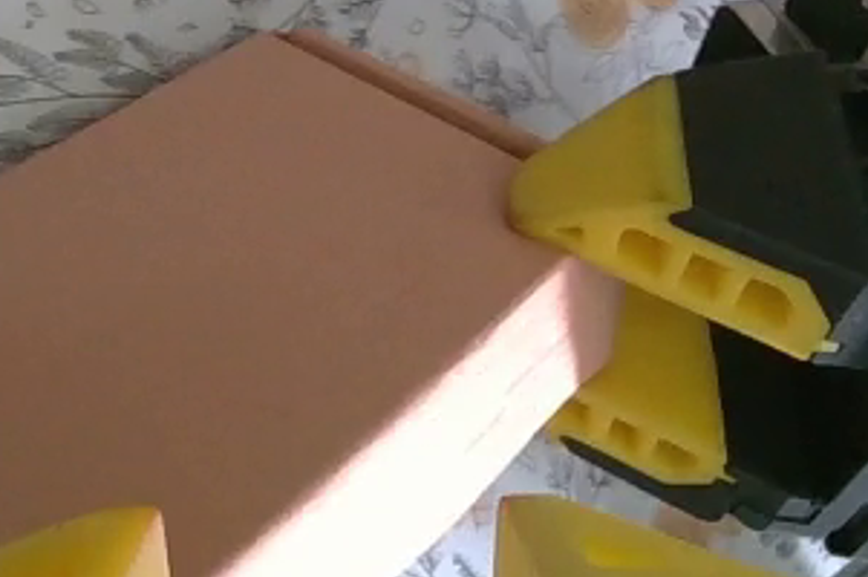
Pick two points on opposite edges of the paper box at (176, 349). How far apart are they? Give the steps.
Actual span ≈ 11.7 cm
Opposite edges: (4, 173), (397, 575)
Apparent span = sqrt((397 - 4)^2 + (575 - 173)^2) = 562 px
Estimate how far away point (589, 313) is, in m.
0.235
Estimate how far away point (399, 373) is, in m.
0.195
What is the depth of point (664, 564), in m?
0.077
